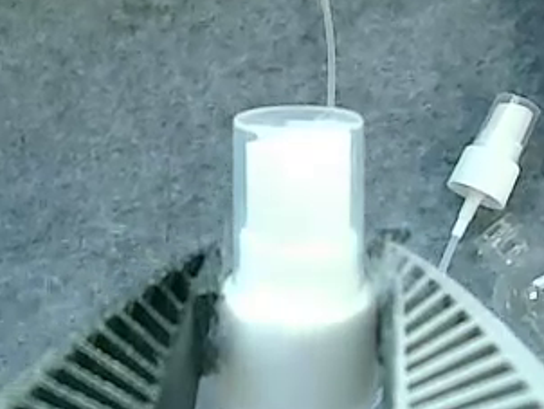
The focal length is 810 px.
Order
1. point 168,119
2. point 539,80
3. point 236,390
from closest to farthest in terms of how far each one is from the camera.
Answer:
point 236,390, point 539,80, point 168,119

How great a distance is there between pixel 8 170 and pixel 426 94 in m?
0.185

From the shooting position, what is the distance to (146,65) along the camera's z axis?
1.166ft

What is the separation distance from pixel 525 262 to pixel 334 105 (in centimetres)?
9.7

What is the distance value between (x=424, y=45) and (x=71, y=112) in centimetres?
15.7

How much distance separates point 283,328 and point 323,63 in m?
0.233

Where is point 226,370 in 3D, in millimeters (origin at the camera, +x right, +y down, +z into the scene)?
(-7, 25, 125)

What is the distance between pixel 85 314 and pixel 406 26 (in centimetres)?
18.0

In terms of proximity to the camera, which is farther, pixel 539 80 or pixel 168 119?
pixel 168 119

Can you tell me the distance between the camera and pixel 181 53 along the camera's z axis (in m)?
0.353

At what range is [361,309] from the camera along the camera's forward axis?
0.123m

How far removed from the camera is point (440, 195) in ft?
1.059

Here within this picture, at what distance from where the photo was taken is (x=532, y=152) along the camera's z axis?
0.319 m

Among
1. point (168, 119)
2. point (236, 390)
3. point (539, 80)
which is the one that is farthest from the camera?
point (168, 119)

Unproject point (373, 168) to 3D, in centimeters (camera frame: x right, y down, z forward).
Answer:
(4.1, -1.5, 32.9)

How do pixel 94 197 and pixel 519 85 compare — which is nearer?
pixel 519 85

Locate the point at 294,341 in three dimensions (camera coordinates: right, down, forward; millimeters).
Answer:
(3, 20, 121)

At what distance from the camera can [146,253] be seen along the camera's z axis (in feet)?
1.123

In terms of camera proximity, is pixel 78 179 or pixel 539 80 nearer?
pixel 539 80

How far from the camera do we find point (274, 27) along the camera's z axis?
0.347 m

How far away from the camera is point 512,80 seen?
32.4cm

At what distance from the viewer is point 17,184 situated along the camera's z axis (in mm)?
359

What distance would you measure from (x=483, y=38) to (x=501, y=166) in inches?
2.34
